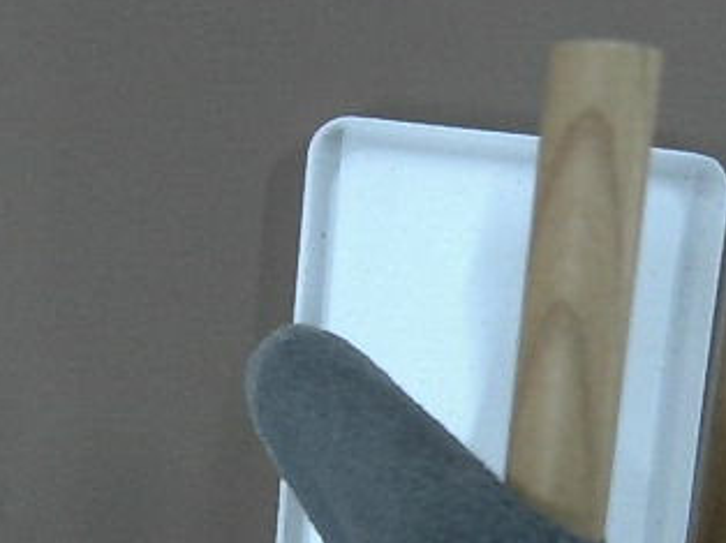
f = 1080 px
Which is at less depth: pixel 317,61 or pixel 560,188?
Pixel 560,188.
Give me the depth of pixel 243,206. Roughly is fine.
268 millimeters.
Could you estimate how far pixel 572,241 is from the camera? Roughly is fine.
138 millimeters.
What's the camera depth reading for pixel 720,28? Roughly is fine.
274 millimeters.
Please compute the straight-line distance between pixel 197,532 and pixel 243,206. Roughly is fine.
82 millimeters.
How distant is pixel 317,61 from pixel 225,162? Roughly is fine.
33 millimeters.
